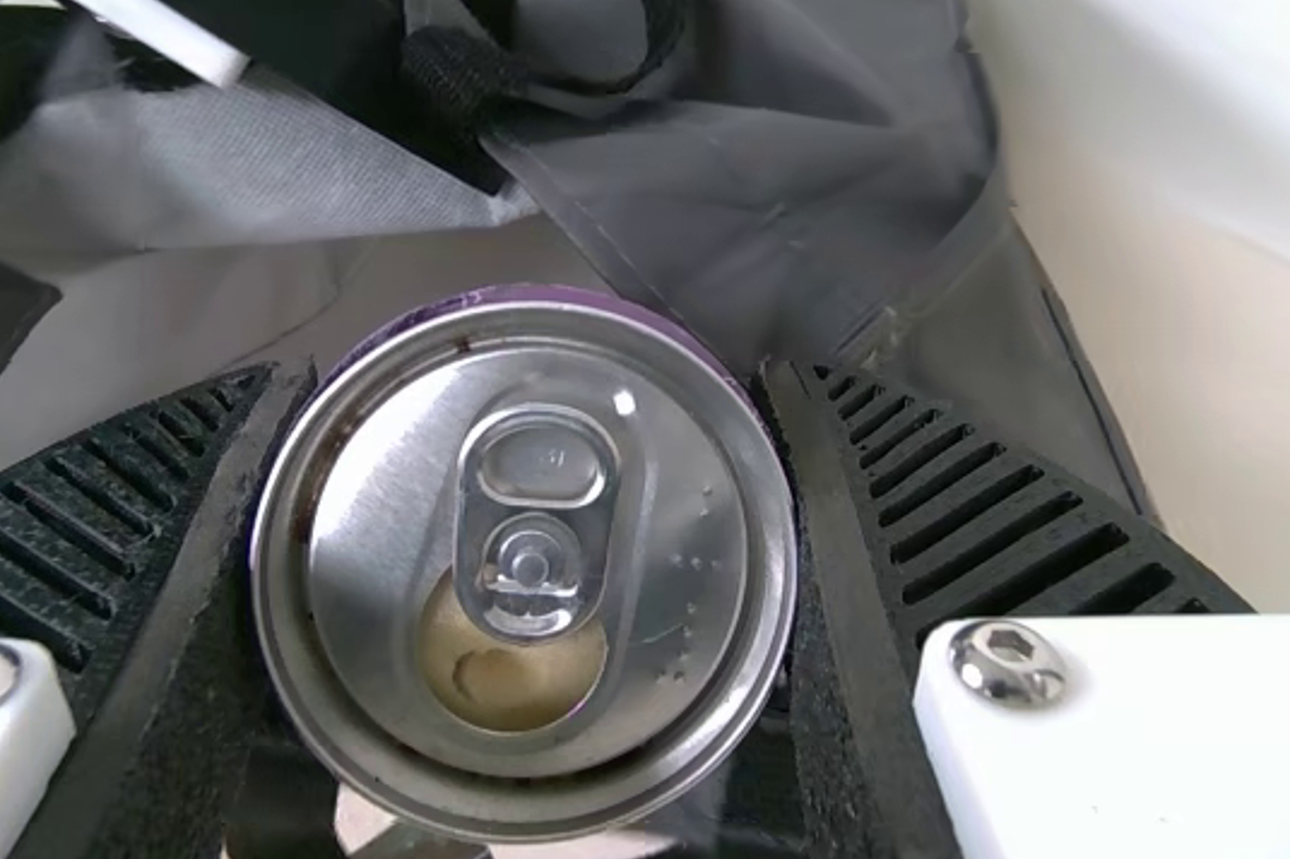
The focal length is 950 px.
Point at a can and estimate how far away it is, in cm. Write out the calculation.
Pixel: (523, 552)
Opposite edges: (523, 287), (523, 840)
Size in the image = 840 - 287 = 553 px
True size ~ 5.4 cm
Distance = focal length * true size / size in the image = 950 * 5.4 / 553 = 9.3 cm
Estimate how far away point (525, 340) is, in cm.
9.5
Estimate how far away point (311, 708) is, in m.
0.091
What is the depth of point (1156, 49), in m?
0.370
